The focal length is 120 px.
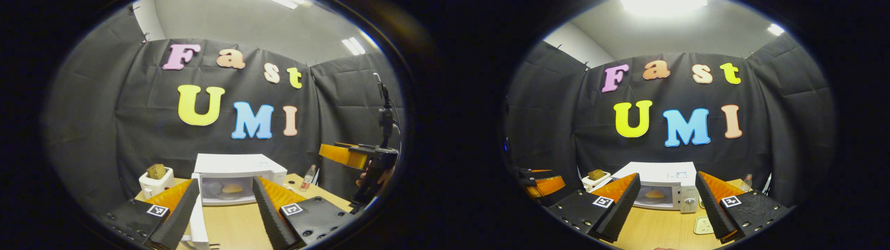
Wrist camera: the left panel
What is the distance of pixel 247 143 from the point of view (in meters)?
0.922

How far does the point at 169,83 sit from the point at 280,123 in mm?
993

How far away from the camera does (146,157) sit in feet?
2.374

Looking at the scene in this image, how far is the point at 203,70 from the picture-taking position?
2.850 feet

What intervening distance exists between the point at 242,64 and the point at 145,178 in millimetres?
1176

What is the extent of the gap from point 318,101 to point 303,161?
2.457 ft

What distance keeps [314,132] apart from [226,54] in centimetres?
122.7

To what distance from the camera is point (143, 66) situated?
0.717 metres

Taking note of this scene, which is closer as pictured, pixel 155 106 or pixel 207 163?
pixel 207 163

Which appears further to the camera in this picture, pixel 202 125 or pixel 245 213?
pixel 202 125

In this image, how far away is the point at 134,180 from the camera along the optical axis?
0.686m

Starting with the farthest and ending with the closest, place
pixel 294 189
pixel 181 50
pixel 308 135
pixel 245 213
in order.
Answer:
pixel 308 135 > pixel 181 50 > pixel 294 189 > pixel 245 213

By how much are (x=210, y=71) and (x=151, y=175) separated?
910mm

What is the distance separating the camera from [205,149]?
0.842 metres

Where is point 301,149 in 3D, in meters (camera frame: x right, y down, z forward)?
(0.786, 0.283, 0.991)

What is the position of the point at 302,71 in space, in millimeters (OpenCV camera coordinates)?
(936, -721, 1060)

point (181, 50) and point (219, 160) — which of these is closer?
point (219, 160)

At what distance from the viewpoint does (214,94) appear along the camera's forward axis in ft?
2.864

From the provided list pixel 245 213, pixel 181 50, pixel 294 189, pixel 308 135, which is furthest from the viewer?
pixel 308 135

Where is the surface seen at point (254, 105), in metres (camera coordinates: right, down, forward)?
(0.259, -0.184, 0.947)

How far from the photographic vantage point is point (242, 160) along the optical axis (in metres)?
0.599

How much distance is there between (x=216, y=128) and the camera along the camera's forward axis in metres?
0.867

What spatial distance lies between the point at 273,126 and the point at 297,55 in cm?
120.5
